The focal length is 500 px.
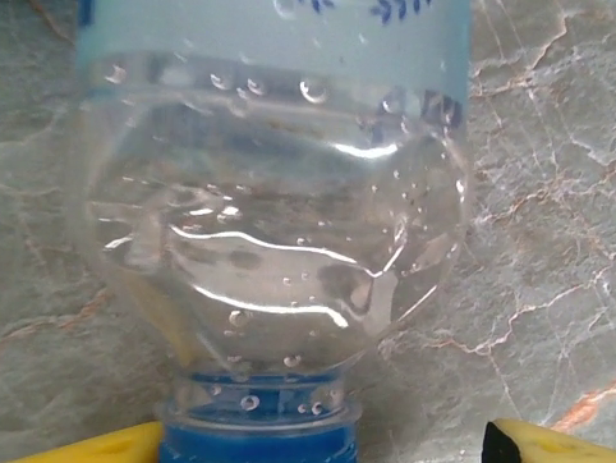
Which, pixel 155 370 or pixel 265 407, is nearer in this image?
pixel 265 407

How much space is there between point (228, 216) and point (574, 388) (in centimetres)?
10.1

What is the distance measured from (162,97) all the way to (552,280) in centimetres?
10.2

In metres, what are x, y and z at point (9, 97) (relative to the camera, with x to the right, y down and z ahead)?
(-0.062, -0.027, 0.107)

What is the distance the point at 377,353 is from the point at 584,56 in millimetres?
98

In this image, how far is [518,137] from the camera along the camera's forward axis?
0.423ft

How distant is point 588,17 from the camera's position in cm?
13.7

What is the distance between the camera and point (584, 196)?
0.430 feet

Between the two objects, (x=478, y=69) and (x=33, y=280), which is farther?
(x=478, y=69)

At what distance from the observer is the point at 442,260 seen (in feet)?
0.387

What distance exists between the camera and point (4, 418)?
100mm

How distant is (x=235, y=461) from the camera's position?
0.070 metres

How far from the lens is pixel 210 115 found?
8.9cm

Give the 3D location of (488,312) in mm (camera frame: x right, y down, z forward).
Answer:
(45, 20, 122)

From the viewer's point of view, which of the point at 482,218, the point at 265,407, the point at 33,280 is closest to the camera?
the point at 265,407

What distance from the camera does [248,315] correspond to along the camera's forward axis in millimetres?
77

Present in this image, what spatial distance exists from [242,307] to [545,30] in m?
0.113

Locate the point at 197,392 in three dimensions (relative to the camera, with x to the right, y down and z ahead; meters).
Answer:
(-0.017, 0.025, 0.076)

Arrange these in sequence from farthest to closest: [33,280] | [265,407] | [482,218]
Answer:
[482,218] > [33,280] > [265,407]

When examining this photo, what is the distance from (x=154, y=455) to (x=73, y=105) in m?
0.073

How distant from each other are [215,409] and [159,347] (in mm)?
37

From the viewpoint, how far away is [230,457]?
70 millimetres

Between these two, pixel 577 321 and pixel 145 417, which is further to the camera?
pixel 577 321
